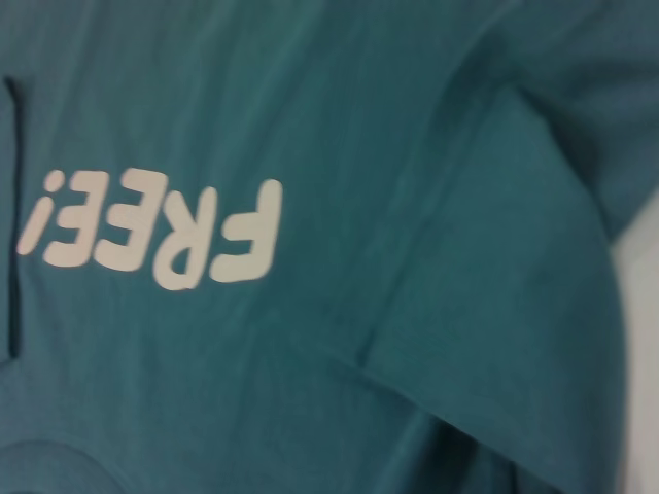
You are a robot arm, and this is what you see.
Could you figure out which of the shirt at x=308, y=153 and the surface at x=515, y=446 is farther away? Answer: The shirt at x=308, y=153 is further away.
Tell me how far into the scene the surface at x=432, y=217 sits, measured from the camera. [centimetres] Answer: Roughly 23.8 centimetres from the viewpoint.
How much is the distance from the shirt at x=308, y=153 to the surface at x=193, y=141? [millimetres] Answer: Roughly 74 millimetres.
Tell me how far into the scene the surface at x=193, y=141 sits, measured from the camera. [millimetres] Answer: 319 millimetres.
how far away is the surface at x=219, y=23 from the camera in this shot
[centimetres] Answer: Approximately 33.2 centimetres.
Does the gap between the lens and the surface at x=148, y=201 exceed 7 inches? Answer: Yes.
